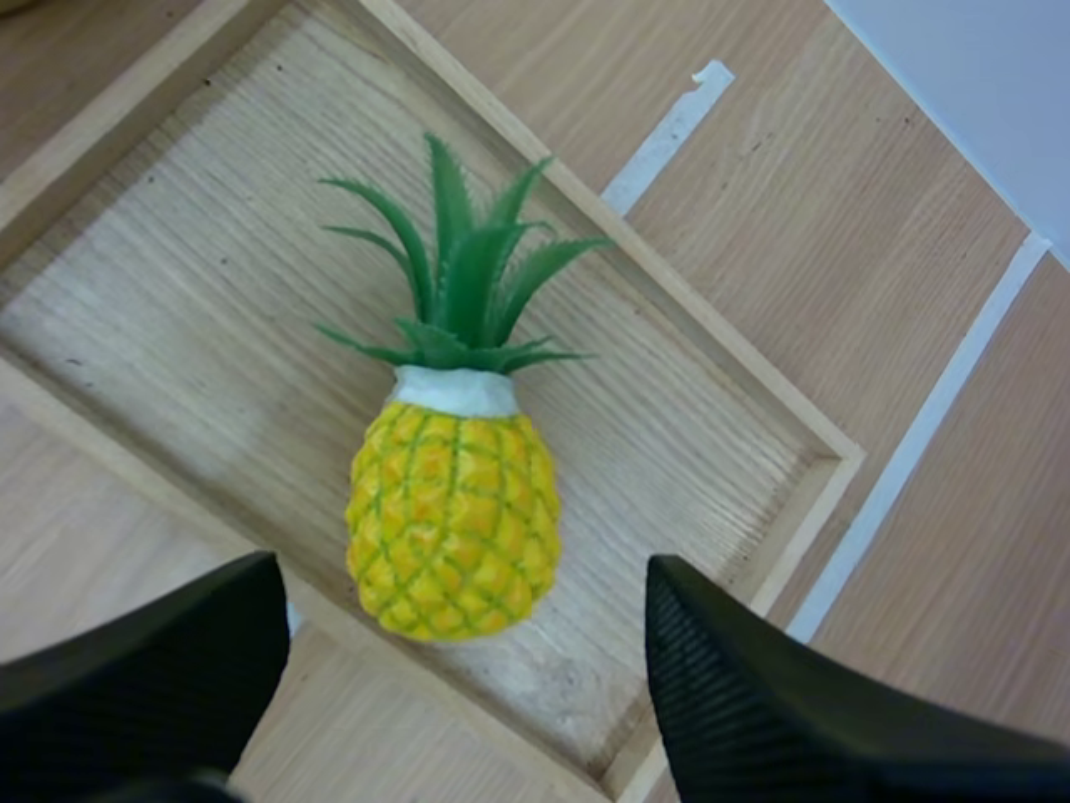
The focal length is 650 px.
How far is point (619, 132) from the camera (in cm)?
24.4
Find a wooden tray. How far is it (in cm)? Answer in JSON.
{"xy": [161, 308], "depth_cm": 19.3}
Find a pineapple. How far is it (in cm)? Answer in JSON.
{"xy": [455, 509], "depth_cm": 15.8}
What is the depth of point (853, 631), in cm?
26.4
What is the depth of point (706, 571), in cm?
23.9
